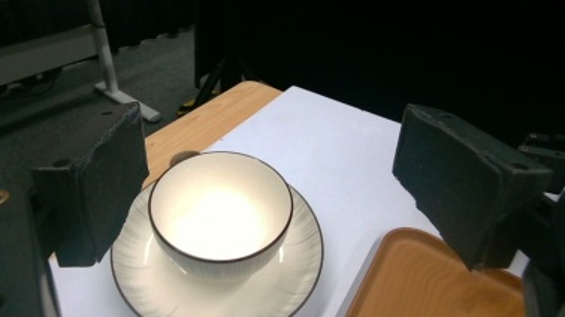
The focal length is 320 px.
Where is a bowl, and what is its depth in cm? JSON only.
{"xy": [214, 193], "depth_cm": 29.4}
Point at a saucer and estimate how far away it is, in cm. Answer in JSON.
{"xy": [163, 292], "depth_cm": 25.6}
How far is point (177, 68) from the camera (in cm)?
217.9
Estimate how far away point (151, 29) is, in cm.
234.1
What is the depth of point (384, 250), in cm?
30.1
